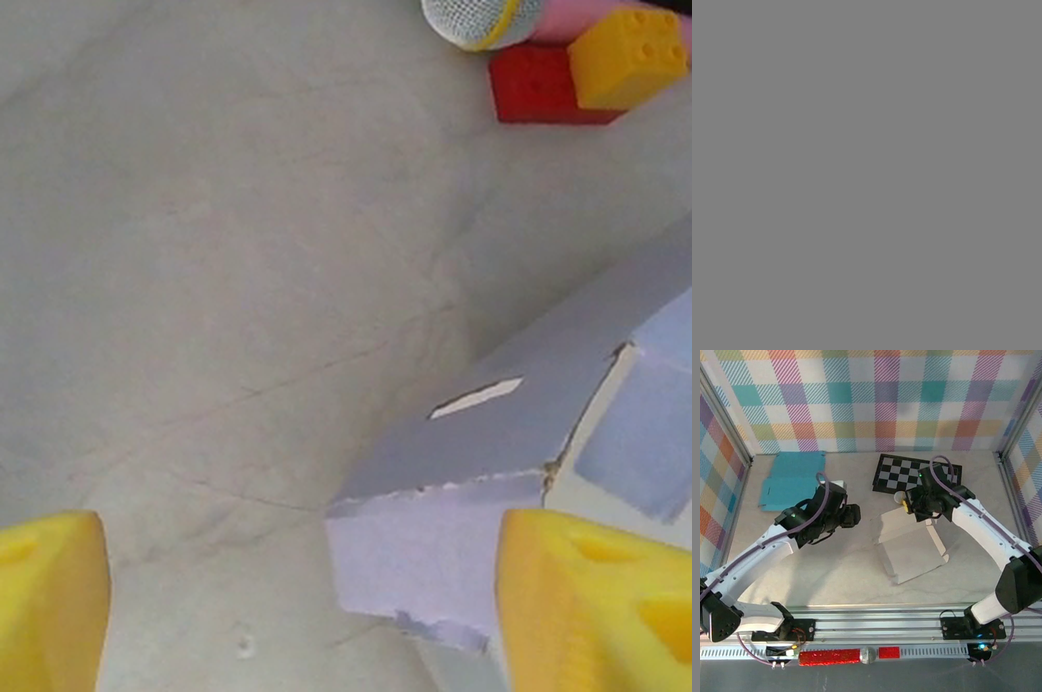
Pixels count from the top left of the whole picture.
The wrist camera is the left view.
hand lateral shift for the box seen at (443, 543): 0.035m to the right
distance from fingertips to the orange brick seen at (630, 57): 0.321m
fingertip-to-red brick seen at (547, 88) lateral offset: 0.118m to the right
